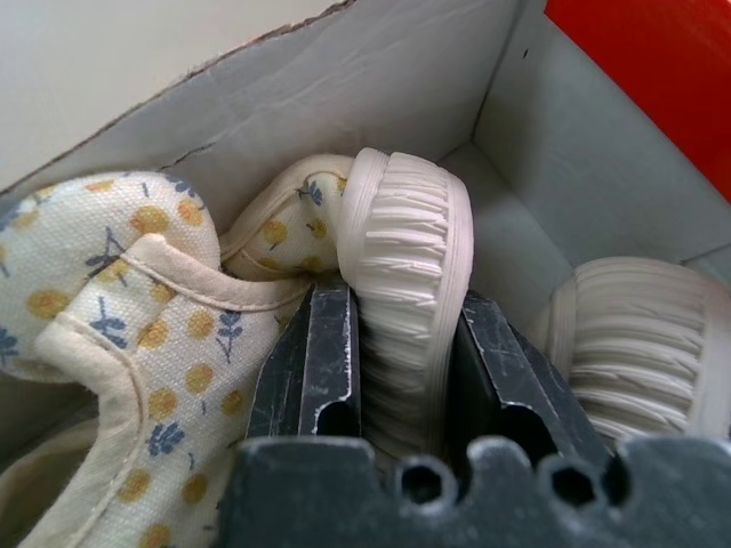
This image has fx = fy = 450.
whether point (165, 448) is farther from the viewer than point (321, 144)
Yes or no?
no
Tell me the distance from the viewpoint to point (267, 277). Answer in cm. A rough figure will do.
9 centimeters
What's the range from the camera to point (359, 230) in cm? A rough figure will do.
8 centimeters
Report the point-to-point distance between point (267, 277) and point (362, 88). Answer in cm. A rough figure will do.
4 centimeters
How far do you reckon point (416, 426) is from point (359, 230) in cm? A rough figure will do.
3 centimeters
